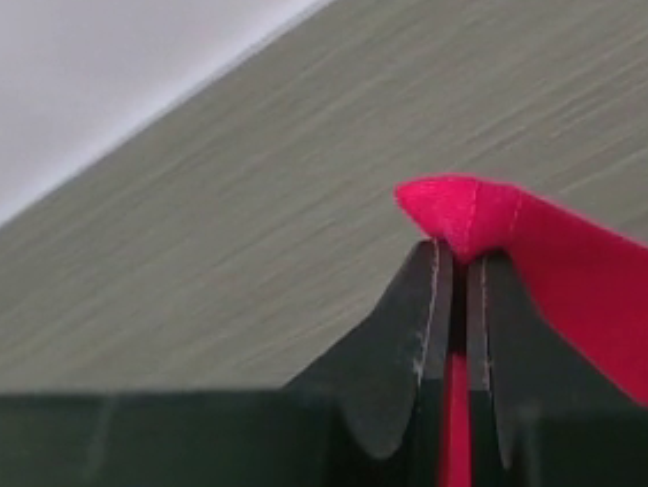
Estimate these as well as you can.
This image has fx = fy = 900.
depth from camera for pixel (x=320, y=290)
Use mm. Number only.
578
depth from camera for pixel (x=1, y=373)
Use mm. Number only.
786
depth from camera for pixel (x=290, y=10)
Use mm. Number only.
628
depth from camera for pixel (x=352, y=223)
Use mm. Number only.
568
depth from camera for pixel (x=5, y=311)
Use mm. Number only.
800
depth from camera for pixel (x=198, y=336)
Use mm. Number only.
643
